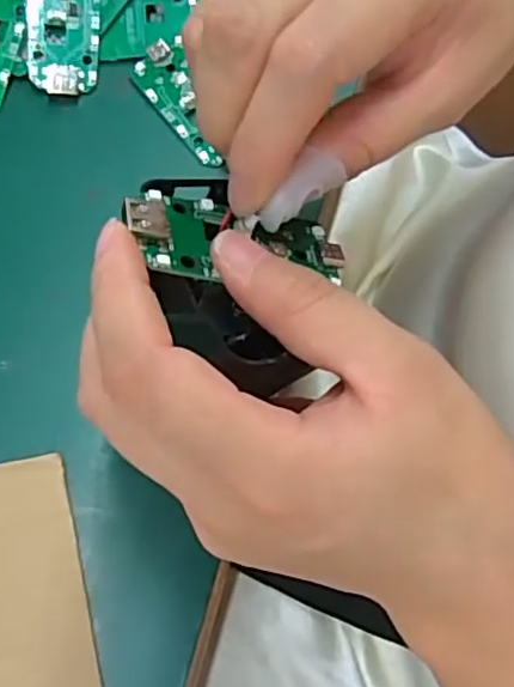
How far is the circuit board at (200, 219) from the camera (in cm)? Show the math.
Edge pixels: (137, 244), (340, 246)
Physical size ≈ 5.6 cm
Apparent size = sqrt((340 - 137)^2 + (246 - 244)^2) = 203 px
Focal length ≈ 700 px
Depth = focal length * physical size / apparent size = 700 * 5.6 / 203 = 19.3 cm
